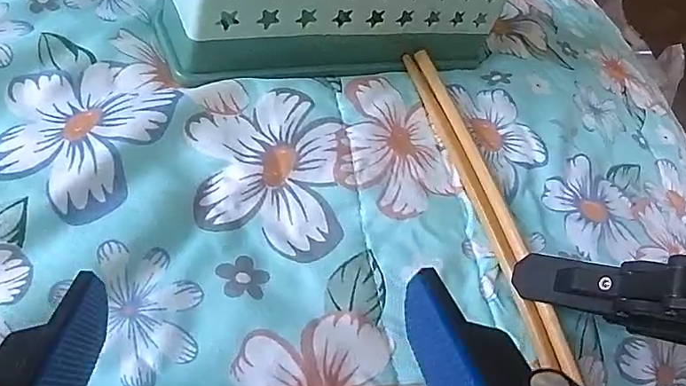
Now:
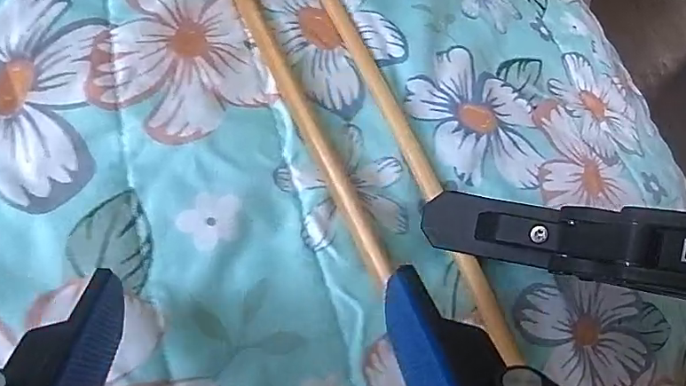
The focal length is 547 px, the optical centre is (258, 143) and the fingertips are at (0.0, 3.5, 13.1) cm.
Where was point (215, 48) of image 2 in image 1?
[418, 148]
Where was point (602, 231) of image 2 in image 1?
[653, 277]
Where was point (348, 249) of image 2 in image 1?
[508, 302]
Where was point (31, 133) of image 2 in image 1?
[293, 202]
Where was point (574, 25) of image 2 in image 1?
[665, 135]
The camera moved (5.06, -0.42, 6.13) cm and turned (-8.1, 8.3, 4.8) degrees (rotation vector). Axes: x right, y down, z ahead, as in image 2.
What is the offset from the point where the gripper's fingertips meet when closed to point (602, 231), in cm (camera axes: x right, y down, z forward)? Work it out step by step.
In image 1: (653, 277)
Lens distortion: too large to triangulate
Estimated depth ≈ 11.9 cm
Right of the camera ≈ 8.8 cm
Down from the camera ≈ 2.2 cm
Offset = (right, down, depth) − fingertips = (8.8, 2.2, 11.9) − (0.0, 3.5, 13.1) = (8.8, -1.3, -1.2) cm
Would closing now pinch that exact spot? no
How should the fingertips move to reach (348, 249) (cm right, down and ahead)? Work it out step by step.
In image 1: (508, 302)
Lens distortion: too large to triangulate
Estimated depth ≈ 16.2 cm
Right of the camera = (x − centre x) × depth ÷ focal length = (348 − 258) × 16.2 ÷ 547 = 2.7 cm
Down from the camera = (y − centre y) × depth ÷ focal length = (249 − 143) × 16.2 ÷ 547 = 3.1 cm
Offset = (right, down, depth) − fingertips = (2.7, 3.1, 16.2) − (0.0, 3.5, 13.1) = (2.7, -0.4, 3.1) cm
Would closing now pinch that exact spot? no
